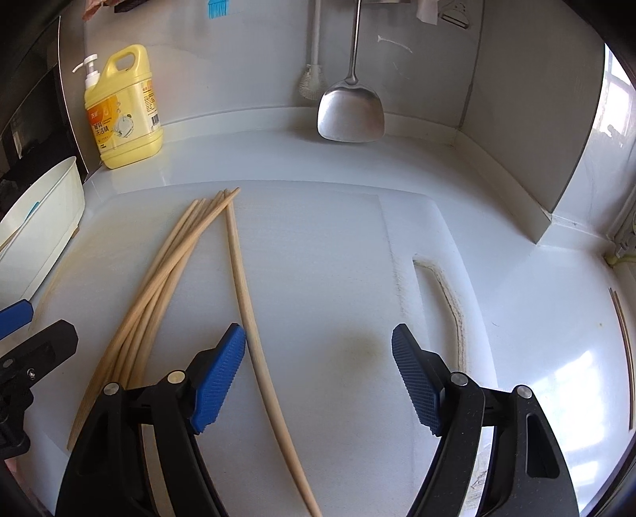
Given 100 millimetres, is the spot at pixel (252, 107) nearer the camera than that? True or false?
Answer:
False.
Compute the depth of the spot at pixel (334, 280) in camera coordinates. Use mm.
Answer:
150 millimetres.
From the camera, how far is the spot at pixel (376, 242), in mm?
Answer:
173 millimetres.
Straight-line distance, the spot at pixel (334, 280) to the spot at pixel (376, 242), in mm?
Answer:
48 millimetres.
